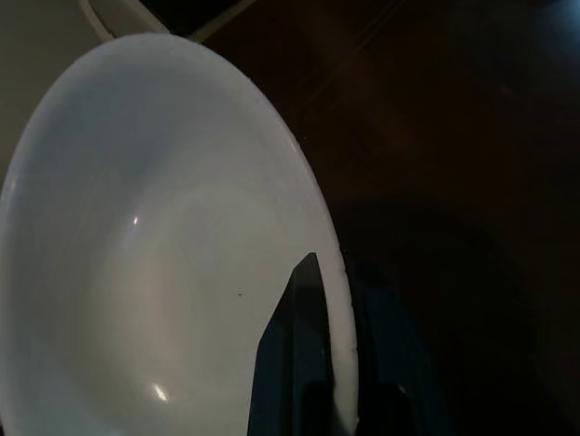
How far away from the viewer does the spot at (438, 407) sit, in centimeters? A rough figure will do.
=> 6 centimeters
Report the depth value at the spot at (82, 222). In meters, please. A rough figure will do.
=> 0.16 meters
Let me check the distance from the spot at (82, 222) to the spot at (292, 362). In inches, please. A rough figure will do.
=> 5 inches
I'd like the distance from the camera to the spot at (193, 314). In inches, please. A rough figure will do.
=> 6 inches
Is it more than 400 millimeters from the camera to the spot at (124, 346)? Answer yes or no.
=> no
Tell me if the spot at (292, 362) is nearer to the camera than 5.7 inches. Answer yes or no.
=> yes
